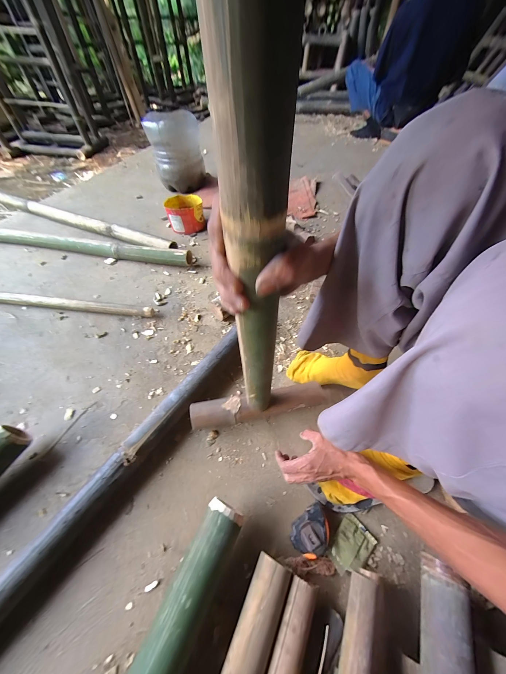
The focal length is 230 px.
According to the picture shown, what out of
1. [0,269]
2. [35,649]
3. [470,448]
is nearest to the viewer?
[470,448]

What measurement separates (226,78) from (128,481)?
0.544 m

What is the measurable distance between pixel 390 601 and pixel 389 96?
1954mm

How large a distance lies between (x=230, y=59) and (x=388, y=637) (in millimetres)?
630

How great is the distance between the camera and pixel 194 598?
306 mm

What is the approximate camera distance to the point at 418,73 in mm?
1137

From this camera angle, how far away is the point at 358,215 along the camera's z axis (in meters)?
0.222

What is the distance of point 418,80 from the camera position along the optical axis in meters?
1.171

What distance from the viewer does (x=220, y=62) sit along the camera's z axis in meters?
0.104

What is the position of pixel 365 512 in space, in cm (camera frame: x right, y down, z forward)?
(20.6, 31.9, 42.1)

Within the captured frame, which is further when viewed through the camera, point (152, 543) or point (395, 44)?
point (395, 44)

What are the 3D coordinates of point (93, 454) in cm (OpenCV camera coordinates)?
(-32.5, 24.0, 47.0)

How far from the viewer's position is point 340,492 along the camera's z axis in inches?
16.47

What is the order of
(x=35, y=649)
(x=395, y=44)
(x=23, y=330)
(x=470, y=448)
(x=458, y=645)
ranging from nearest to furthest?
(x=470, y=448) → (x=458, y=645) → (x=35, y=649) → (x=23, y=330) → (x=395, y=44)

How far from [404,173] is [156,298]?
0.697 m

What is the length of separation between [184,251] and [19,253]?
66.6 cm

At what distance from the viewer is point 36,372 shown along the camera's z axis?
22.69 inches

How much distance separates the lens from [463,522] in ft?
0.793

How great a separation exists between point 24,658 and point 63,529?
0.484ft

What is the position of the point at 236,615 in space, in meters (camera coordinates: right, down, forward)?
(-0.025, 0.417, 0.346)

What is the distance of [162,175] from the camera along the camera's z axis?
3.582 feet

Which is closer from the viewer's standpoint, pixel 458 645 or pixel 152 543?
pixel 458 645

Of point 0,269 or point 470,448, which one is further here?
point 0,269
